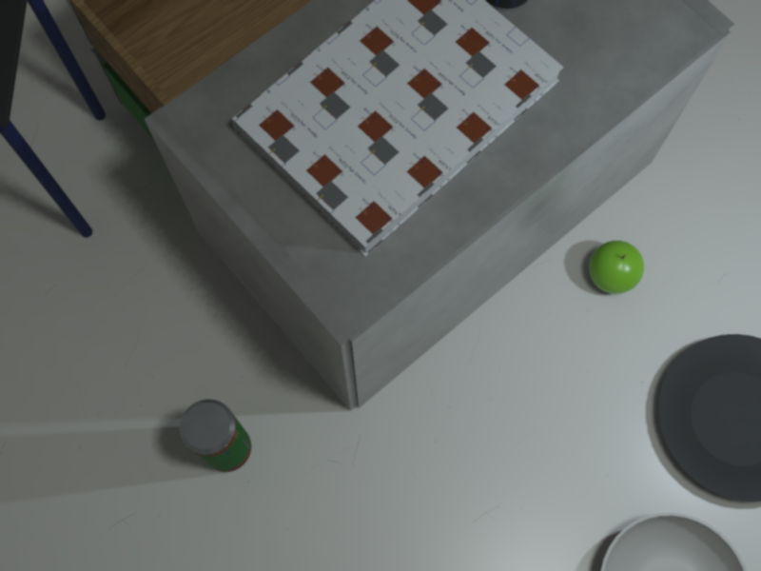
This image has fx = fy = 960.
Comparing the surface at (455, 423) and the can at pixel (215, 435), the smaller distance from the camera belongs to the can at pixel (215, 435).
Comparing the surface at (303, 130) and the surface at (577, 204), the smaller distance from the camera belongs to the surface at (303, 130).
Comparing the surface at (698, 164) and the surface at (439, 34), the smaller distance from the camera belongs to the surface at (439, 34).
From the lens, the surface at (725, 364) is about one hundred six centimetres away.
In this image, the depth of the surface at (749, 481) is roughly one hundred two centimetres.
